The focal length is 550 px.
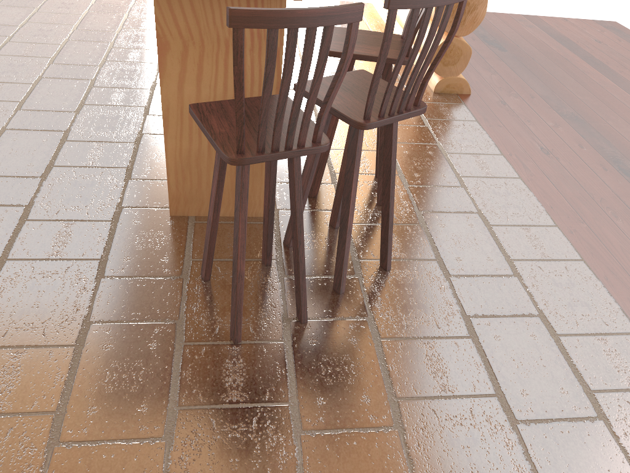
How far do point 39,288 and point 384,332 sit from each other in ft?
4.92

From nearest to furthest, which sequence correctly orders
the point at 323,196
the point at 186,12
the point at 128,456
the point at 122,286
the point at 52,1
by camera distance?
the point at 128,456 → the point at 186,12 → the point at 122,286 → the point at 323,196 → the point at 52,1

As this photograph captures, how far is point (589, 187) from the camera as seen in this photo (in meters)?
3.54

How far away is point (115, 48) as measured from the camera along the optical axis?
4.61 metres

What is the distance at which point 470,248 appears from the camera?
2.90m

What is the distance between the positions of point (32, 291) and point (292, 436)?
129 cm

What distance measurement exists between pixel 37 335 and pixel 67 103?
6.98 ft

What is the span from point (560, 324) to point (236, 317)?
148 centimetres

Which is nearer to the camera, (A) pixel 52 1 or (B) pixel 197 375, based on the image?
(B) pixel 197 375

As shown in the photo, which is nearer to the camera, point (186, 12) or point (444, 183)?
point (186, 12)

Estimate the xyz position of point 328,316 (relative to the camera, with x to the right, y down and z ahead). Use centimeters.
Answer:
(6, 35, 240)

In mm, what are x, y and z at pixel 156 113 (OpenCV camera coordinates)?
(-1090, -844, 3753)

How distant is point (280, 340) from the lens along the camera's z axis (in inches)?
89.1

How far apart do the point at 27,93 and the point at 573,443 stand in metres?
3.87

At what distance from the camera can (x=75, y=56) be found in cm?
440

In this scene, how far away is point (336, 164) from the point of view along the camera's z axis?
3.45 metres

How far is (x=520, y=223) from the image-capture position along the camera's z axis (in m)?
3.13

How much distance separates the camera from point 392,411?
2.04 meters

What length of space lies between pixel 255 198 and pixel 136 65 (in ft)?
7.30

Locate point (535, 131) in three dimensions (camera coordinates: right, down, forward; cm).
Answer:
(167, -80, 414)

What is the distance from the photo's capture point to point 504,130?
161 inches

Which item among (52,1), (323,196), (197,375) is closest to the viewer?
(197,375)

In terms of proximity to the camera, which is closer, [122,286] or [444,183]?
[122,286]
